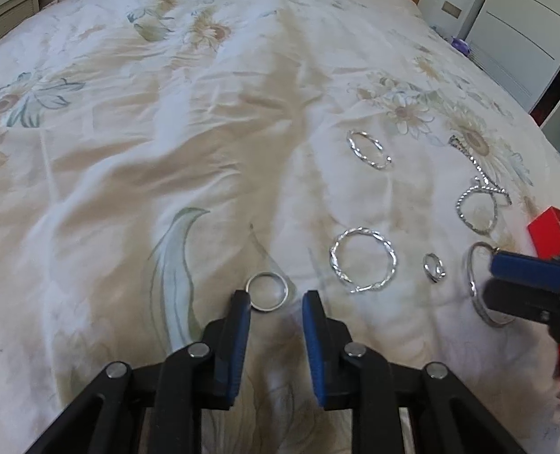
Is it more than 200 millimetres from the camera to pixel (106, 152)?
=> no
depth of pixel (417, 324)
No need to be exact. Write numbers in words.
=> one hundred thirty-four millimetres
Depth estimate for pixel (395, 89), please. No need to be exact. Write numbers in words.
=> two hundred fifty-eight millimetres
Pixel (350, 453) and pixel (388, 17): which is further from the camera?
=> pixel (388, 17)
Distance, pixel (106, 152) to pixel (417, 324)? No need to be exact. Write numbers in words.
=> two hundred two millimetres
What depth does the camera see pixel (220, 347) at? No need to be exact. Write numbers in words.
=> eighty millimetres
